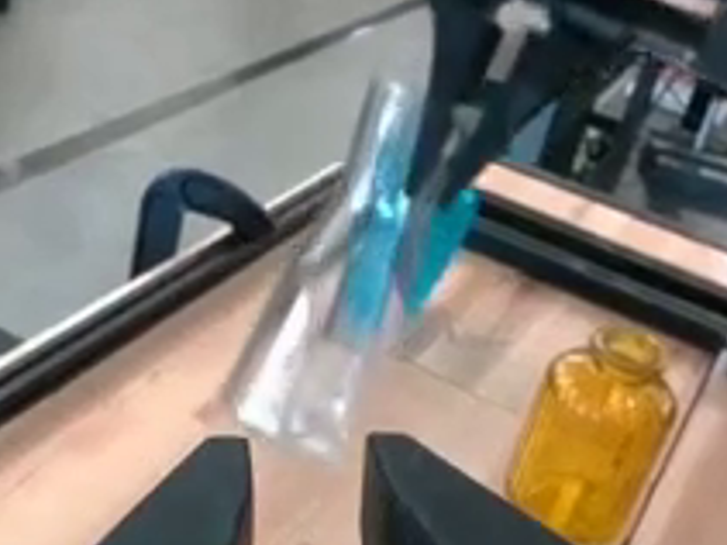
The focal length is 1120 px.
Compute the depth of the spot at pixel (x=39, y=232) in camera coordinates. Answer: Around 249.2 cm
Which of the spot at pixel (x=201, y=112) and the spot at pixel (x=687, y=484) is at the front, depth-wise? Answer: The spot at pixel (x=687, y=484)
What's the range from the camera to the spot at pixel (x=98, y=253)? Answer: Around 247.2 cm
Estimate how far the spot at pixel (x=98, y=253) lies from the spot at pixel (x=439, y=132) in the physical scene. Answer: Around 215.4 cm
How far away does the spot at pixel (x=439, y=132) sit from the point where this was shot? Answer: Around 41.1 cm
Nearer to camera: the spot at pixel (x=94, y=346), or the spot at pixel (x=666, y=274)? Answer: The spot at pixel (x=94, y=346)
